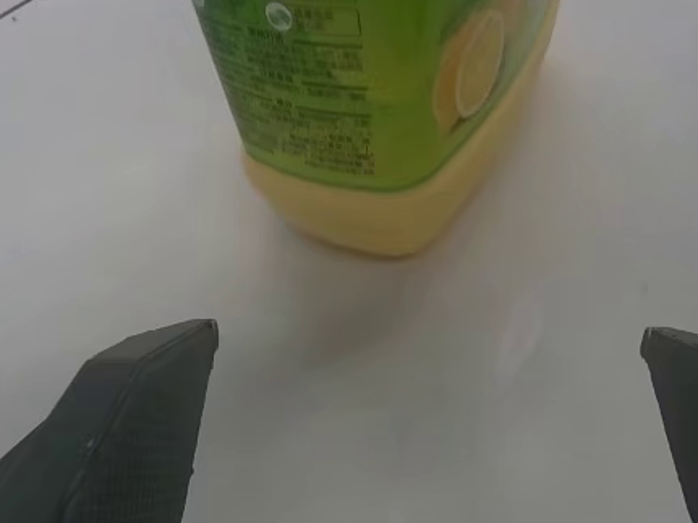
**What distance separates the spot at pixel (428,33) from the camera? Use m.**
0.137 m

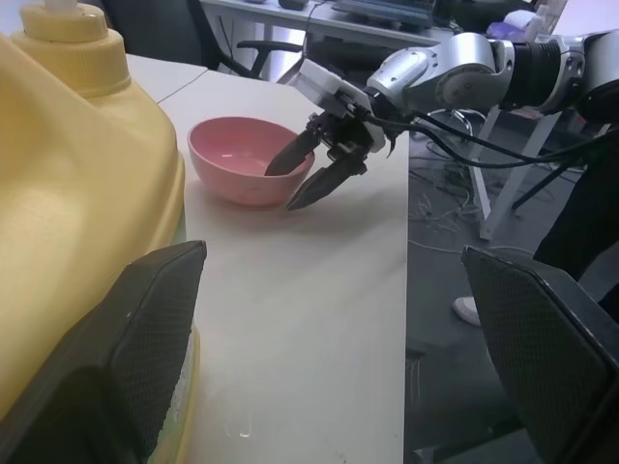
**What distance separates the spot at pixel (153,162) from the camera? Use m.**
0.113 m

